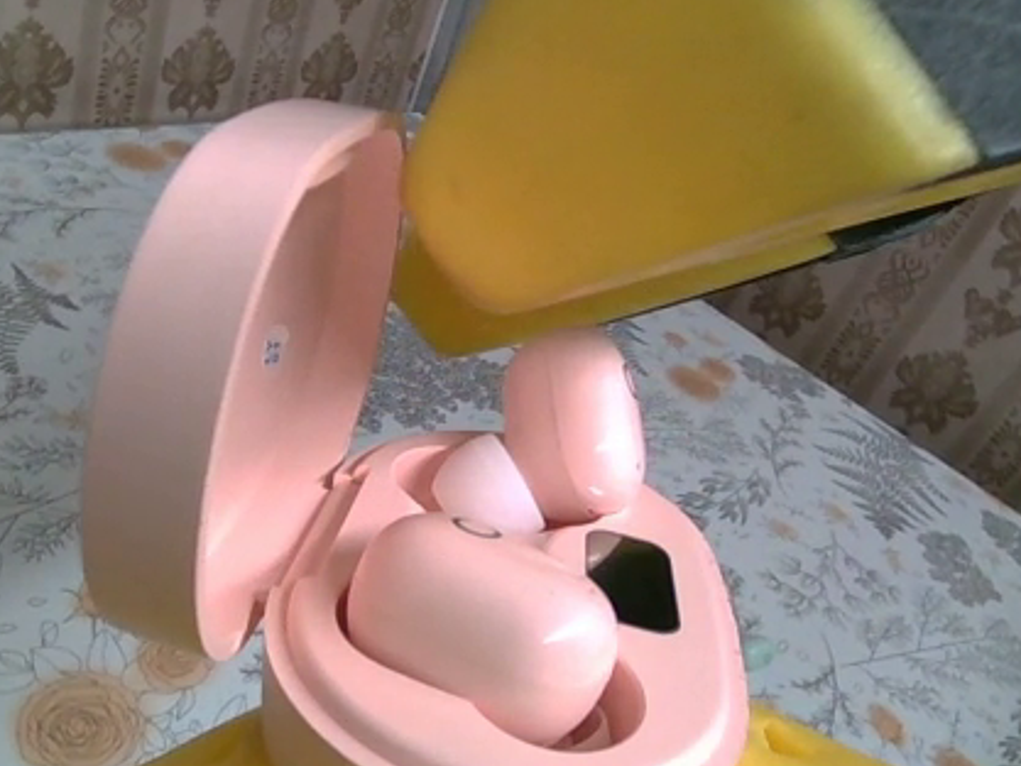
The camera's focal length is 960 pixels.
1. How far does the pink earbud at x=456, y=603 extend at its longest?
2.0 cm
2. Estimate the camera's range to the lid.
6.3 cm
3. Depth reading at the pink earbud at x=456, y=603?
6.8 cm
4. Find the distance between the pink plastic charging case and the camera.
8.1 cm
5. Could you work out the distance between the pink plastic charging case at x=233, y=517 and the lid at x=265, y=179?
3.1 cm
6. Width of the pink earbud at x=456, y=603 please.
1.3 cm
